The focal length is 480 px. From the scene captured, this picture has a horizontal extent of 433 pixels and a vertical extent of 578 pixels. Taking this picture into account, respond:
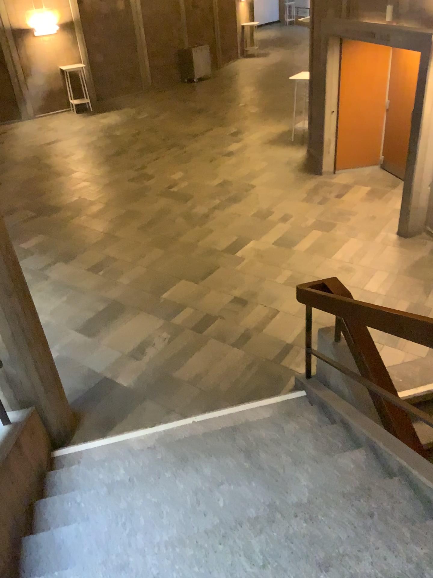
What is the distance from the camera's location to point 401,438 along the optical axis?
9.39 ft

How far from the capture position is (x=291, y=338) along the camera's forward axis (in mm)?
4488

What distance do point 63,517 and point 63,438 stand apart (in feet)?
3.17

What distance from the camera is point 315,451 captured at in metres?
2.80

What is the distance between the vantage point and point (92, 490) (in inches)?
111

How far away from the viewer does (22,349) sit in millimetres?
3117

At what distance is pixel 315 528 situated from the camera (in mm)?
2143

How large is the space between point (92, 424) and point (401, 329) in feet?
8.38

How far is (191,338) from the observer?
4.66 meters

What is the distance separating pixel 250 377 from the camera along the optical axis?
410 cm

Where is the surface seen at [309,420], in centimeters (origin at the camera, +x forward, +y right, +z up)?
(322, 63, -92)

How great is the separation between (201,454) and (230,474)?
0.36 meters

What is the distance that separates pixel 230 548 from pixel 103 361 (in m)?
2.61

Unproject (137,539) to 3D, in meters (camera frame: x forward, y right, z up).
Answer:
(2.29, -0.37, -1.23)

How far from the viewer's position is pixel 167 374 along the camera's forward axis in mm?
4238

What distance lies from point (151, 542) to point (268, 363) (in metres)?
2.17

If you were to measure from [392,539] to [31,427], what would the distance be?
2.24m

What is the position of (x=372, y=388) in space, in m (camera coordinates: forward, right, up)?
(3.06, 1.00, -0.67)
